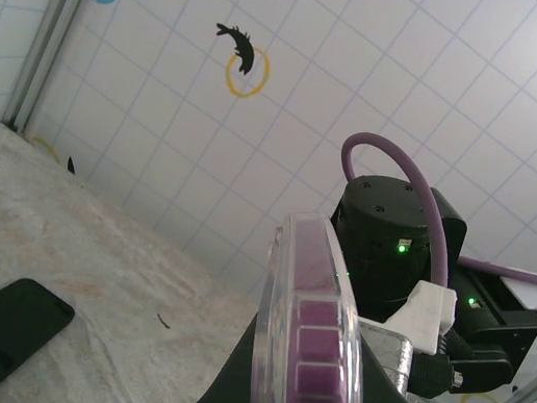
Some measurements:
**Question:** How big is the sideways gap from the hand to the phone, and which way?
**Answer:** 286 millimeters left.

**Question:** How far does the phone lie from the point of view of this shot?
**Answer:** 405 millimeters.

